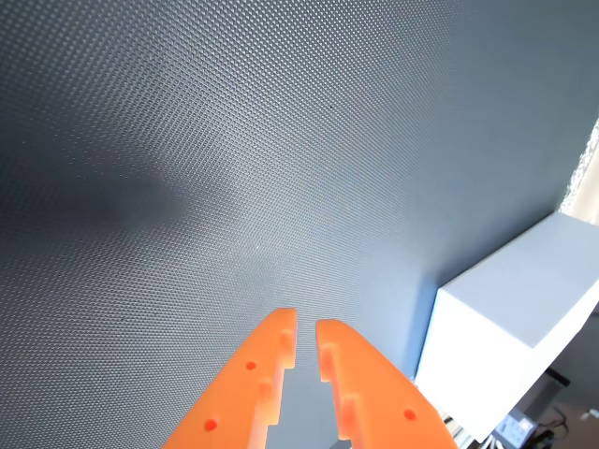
nearer to lens (the box at x=505, y=327 / the surface at x=489, y=281) - the box at x=505, y=327
the surface at x=513, y=340 camera range - 31.6 centimetres
real distance the surface at x=489, y=281 to the box at x=505, y=327 - 7.0 centimetres
